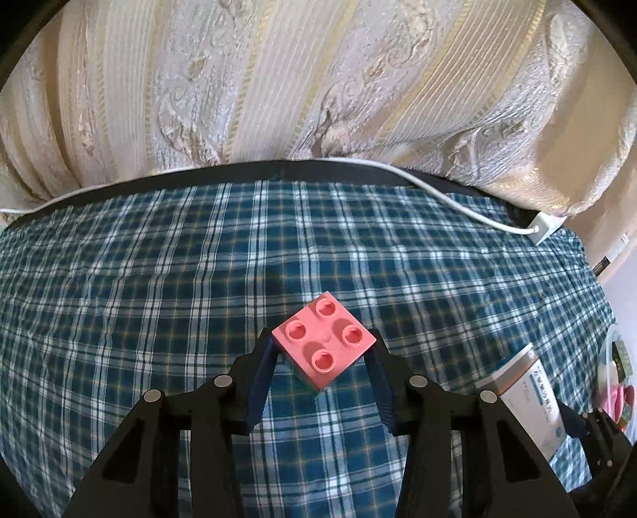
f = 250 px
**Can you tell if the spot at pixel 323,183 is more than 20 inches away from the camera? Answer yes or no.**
No

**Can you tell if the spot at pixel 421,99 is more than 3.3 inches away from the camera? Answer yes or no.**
Yes

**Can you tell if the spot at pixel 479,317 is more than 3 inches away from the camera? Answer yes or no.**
Yes

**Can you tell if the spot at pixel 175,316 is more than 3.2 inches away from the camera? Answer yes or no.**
Yes

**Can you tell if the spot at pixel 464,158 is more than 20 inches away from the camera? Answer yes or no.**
No

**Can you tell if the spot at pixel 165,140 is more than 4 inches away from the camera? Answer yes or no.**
Yes

